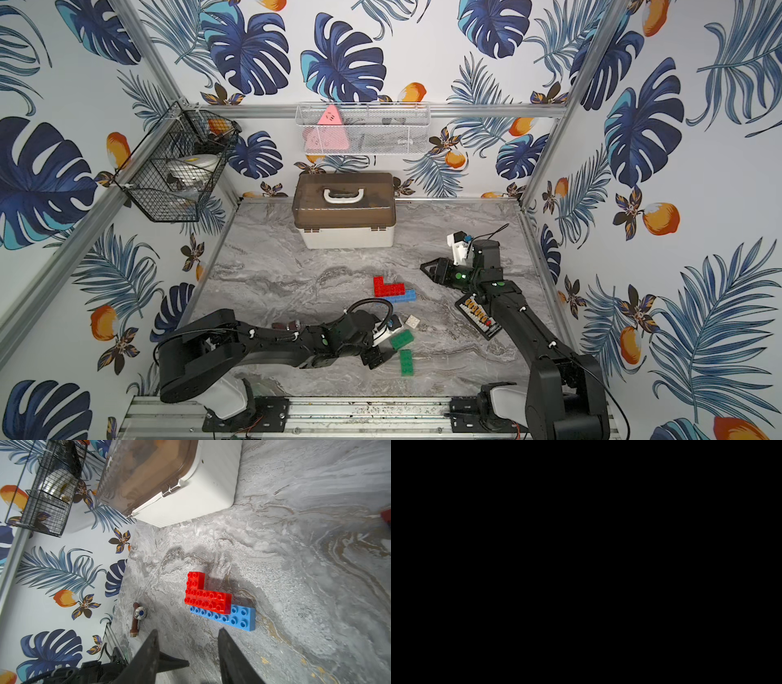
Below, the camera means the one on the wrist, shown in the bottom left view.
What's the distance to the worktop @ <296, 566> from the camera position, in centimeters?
The camera is separated from the worktop @ <296, 566> by 19.5cm.
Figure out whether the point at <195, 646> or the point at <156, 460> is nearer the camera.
Between the point at <195, 646> and the point at <156, 460>, the nearer to the camera turns out to be the point at <156, 460>.
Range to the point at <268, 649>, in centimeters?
Along the camera's viewing axis, the point at <268, 649> is 19.6cm out.
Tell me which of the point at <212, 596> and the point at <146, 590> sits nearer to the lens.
Of the point at <212, 596> and the point at <146, 590>, the one in front from the camera's view is the point at <212, 596>.
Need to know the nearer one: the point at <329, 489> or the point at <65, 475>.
Between the point at <329, 489> and the point at <65, 475>, the lens is nearest to the point at <329, 489>.
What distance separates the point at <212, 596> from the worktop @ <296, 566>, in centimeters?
A straight line from the point at <212, 596> to the worktop @ <296, 566> would be 13.1cm long.
